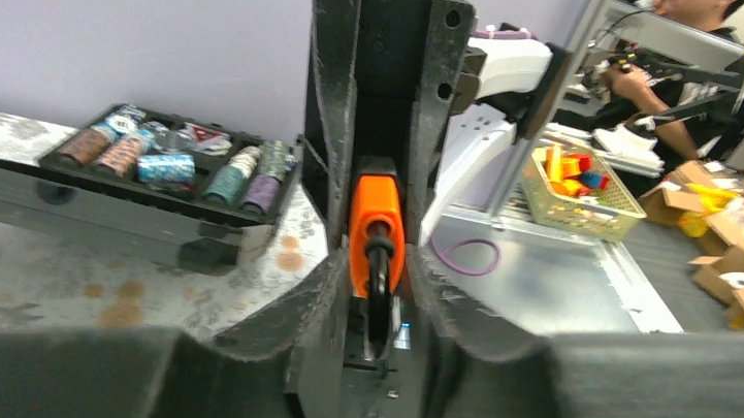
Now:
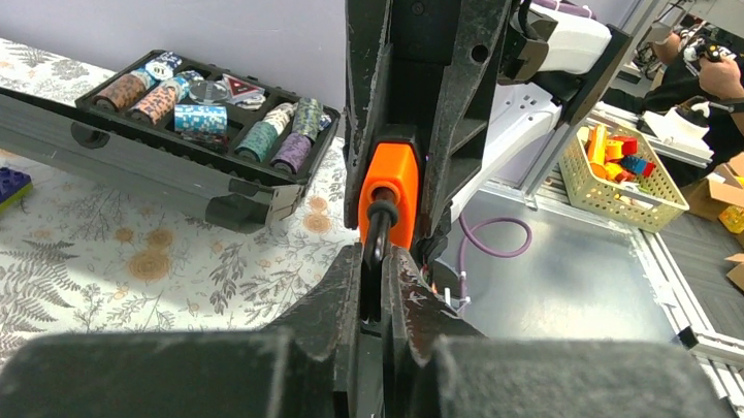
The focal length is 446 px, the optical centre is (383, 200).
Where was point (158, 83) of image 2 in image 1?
[121, 136]
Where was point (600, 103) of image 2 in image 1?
[553, 123]
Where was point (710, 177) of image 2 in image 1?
[665, 185]
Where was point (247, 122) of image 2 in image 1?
[213, 168]
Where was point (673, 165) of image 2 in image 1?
[627, 177]
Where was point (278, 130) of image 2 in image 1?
[245, 173]
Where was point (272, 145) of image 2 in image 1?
[240, 188]
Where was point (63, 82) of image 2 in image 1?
[22, 141]
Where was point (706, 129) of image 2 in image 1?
[654, 141]
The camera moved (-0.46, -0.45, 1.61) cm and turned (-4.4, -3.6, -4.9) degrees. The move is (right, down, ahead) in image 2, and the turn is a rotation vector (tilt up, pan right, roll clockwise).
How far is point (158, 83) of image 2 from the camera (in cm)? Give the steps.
Match in image 1: (121, 136)
Lens distortion: small
Without the rotation = (121, 136) rotated by (4.4, 3.6, 4.9) degrees = (161, 83)
Shift in x = 161 - 158 = 3 px, too small to triangulate
Depth by eye ≈ 67.4 cm
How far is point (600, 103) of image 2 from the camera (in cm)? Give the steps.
Match in image 1: (553, 123)
Lens distortion: small
Without the rotation = (553, 123) rotated by (4.4, 3.6, 4.9) degrees = (597, 101)
Shift in x = 597 - 600 = -3 px, too small to triangulate
Depth by eye ≈ 127.8 cm
